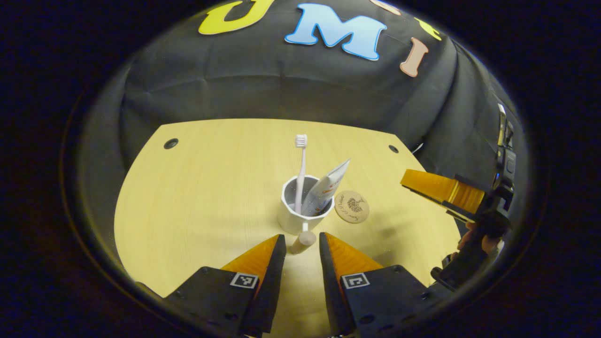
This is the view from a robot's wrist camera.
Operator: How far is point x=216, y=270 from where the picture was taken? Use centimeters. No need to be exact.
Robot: about 6 centimeters
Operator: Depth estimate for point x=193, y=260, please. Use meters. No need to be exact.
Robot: about 0.17 meters
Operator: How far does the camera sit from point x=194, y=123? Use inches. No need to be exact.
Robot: about 18 inches
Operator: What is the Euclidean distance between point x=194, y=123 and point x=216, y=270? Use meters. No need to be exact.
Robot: about 0.60 meters
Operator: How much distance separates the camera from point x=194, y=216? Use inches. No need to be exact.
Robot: about 9 inches
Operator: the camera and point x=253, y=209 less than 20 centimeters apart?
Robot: no
